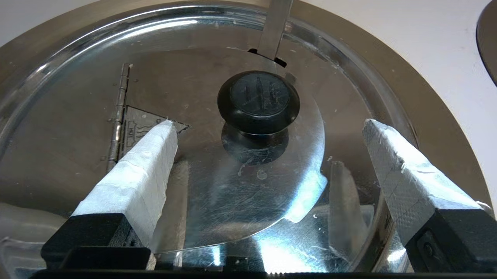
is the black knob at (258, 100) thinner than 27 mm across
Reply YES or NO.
NO

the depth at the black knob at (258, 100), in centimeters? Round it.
13 cm or so.

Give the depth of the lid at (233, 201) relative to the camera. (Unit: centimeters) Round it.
Estimated at 13 cm.

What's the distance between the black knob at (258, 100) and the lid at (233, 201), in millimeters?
That's roughly 52 mm.

